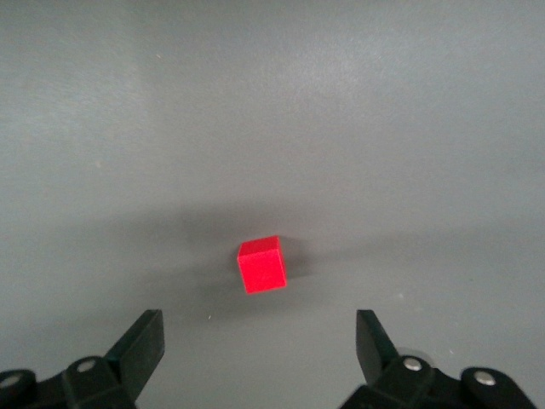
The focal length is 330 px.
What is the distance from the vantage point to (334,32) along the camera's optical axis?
0.870 ft

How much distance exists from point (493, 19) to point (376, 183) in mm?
160

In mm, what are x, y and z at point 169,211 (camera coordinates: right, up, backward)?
(-95, -5, -298)

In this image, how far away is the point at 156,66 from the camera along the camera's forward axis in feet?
0.88

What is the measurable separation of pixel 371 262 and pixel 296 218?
0.08 meters

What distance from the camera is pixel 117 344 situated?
0.395 ft

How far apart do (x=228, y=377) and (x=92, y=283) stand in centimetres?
16.7

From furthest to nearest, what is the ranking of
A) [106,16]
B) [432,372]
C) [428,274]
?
[428,274] > [106,16] > [432,372]

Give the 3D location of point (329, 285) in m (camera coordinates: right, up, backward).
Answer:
(0.052, -0.077, -0.318)

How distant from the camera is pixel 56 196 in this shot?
0.29m

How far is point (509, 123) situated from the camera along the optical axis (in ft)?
0.93

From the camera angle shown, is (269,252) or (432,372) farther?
(269,252)

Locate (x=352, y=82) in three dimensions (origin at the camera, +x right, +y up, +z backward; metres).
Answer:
(0.065, 0.103, -0.274)

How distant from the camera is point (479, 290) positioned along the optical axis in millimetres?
322

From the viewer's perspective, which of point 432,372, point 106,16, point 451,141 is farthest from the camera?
point 451,141

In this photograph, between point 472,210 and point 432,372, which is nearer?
point 432,372

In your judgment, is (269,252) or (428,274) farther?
(428,274)

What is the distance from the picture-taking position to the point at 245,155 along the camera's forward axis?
287 mm

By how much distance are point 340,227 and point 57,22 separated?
29.0 centimetres

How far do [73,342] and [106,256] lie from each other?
103 mm

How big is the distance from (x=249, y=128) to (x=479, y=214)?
8.86 inches

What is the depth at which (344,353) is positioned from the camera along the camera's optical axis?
1.101ft

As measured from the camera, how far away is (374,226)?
304 millimetres
